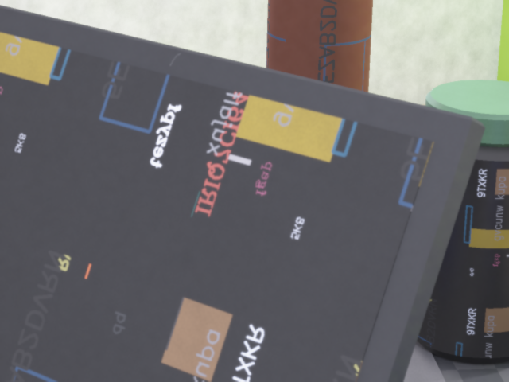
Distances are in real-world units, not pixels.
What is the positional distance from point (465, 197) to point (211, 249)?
28.1 cm

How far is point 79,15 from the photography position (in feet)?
11.334

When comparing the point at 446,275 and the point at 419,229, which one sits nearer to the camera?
the point at 419,229

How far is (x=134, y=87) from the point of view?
48.9cm

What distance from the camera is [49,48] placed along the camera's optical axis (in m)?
0.512

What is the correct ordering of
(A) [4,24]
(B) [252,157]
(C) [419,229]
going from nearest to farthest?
(C) [419,229], (B) [252,157], (A) [4,24]

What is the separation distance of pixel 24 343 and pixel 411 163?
0.138 meters

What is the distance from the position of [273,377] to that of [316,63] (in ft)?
1.881

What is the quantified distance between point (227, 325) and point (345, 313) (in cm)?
3.8

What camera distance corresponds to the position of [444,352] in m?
0.748

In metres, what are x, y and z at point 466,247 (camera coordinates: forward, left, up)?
(0.727, -0.095, -0.026)

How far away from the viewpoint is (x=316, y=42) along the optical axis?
992 mm

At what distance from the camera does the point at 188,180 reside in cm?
47.0

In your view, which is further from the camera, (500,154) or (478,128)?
(500,154)

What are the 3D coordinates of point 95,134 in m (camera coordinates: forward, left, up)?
(0.493, 0.049, 0.017)

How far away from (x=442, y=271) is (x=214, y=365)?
302 millimetres

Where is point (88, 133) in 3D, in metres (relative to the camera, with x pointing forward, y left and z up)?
(0.495, 0.051, 0.018)

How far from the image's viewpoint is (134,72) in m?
0.490

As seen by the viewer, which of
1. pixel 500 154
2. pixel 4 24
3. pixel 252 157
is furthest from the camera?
pixel 500 154

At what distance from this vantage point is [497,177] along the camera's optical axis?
71.3 cm

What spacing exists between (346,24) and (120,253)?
53.7 centimetres

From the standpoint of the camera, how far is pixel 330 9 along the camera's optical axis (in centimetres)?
98.5

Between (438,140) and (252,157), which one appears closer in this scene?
(438,140)
